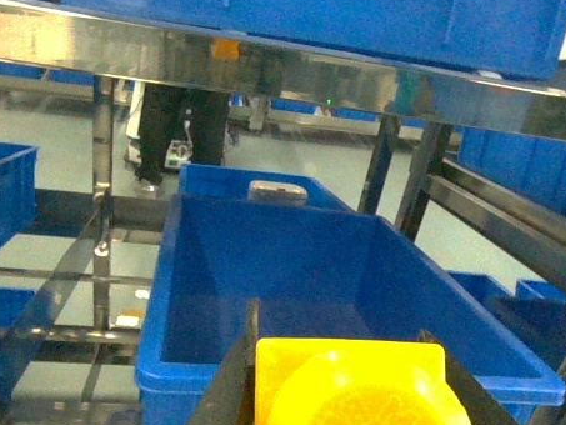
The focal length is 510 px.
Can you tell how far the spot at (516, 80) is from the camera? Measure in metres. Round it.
The depth of the spot at (516, 80) is 0.48 m.
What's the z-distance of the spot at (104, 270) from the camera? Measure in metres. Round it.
The distance from the camera to the spot at (104, 270) is 1.10 m.
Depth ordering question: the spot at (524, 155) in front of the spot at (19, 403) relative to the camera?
No.
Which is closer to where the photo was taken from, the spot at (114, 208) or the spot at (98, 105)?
Measured from the camera, the closer of the spot at (114, 208) and the spot at (98, 105) is the spot at (98, 105).
